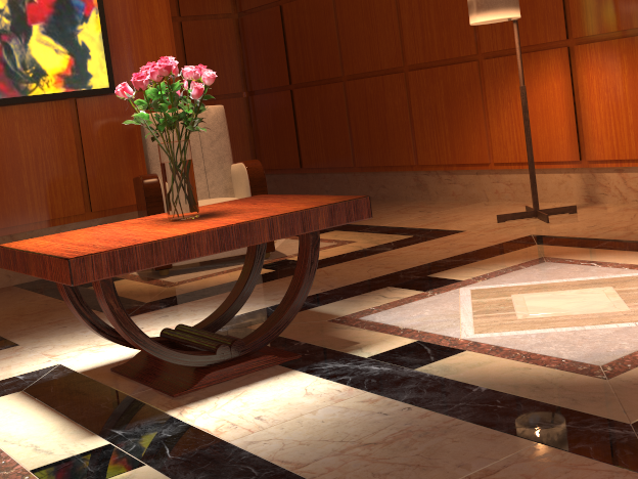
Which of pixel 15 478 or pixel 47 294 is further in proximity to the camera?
pixel 47 294

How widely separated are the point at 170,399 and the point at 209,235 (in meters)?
0.55

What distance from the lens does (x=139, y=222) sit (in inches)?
133

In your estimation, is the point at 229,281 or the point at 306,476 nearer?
the point at 306,476

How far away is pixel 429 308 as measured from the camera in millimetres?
3783

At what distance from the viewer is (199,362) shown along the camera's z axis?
3098 millimetres

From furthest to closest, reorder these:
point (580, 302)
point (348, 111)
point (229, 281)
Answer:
point (348, 111)
point (229, 281)
point (580, 302)

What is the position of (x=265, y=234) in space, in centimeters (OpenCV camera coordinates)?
(-18, -2, 306)

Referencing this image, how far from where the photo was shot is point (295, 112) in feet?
28.0

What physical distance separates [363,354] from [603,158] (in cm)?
328

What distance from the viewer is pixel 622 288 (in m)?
3.74

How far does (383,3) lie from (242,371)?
4.79 m

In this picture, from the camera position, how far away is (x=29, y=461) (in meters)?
2.57

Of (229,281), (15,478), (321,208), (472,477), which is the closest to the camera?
(472,477)

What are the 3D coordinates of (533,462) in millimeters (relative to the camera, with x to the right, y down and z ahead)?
(498, 517, 2198)

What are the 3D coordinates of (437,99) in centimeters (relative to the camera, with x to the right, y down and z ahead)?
(91, -108, 699)

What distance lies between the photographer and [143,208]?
5345 mm

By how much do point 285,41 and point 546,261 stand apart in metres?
4.72

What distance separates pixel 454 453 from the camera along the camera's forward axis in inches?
90.4

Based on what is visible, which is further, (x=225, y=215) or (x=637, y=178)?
(x=637, y=178)

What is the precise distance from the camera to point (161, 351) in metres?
3.01

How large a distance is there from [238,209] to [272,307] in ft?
2.79

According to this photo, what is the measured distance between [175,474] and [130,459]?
0.20 meters
